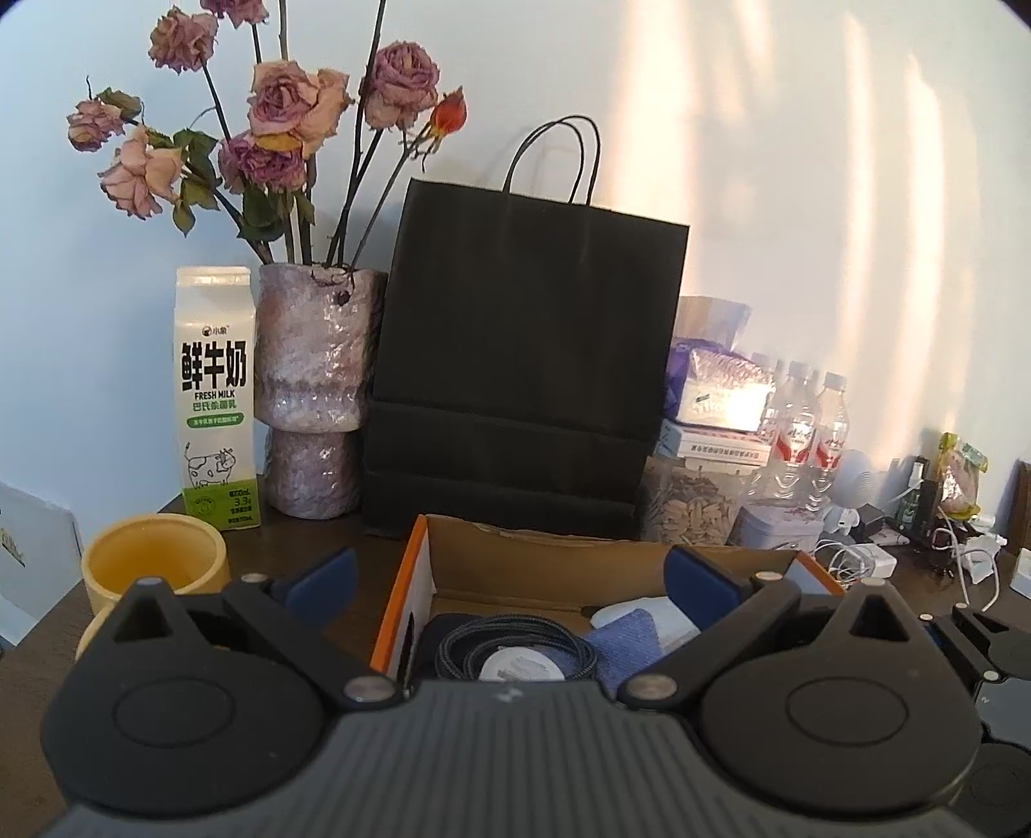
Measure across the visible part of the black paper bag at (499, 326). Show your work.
Real size ≈ 25.0 cm
Opposite edges: (384, 309), (667, 351)
Size in the image = √((667 − 384)² + (351 − 309)²) = 286 px
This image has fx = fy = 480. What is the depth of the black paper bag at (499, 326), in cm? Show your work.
Distance = focal length × real size ÷ size in the image = 480 × 25.0 ÷ 286 = 42.0 cm
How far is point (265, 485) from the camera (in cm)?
44.5
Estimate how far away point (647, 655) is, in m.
0.236
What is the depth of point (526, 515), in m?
0.449
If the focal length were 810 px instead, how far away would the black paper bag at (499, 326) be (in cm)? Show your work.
Distance = focal length × real size ÷ size in the image = 810 × 25.0 ÷ 286 = 70.8 cm
